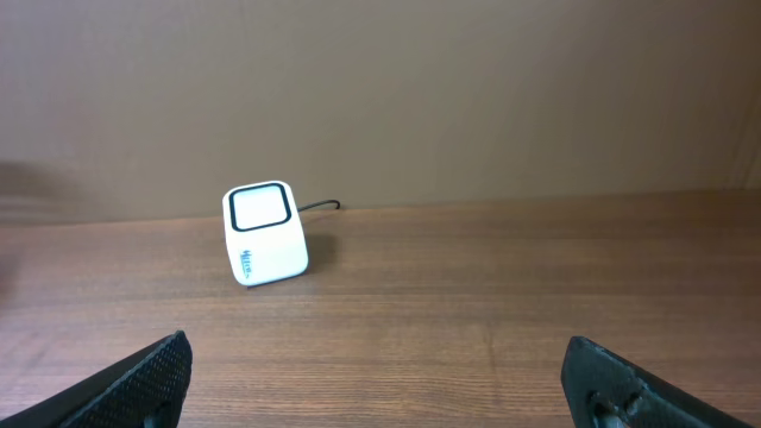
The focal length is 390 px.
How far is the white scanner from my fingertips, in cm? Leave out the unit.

37.6

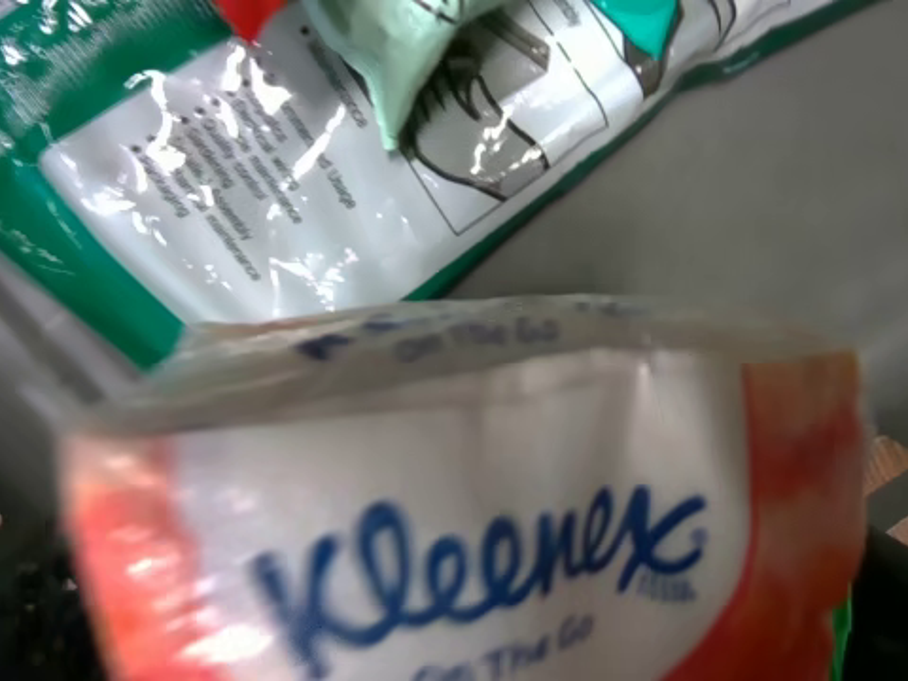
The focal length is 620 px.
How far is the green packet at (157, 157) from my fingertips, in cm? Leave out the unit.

10.2

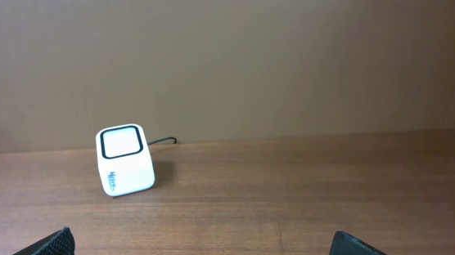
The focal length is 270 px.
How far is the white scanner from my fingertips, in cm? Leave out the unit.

37.6

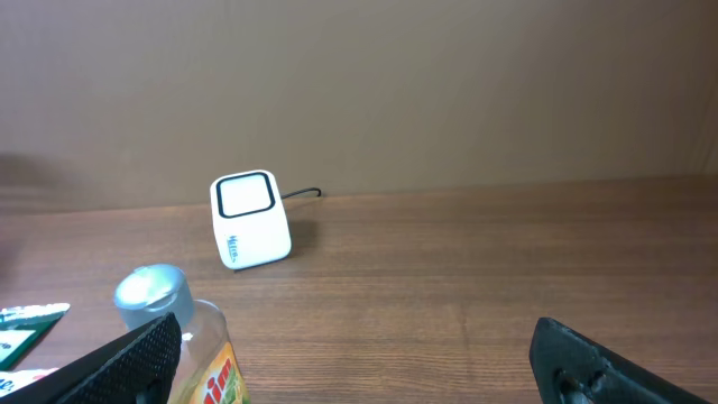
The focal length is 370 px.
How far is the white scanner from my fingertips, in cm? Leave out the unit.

37.7

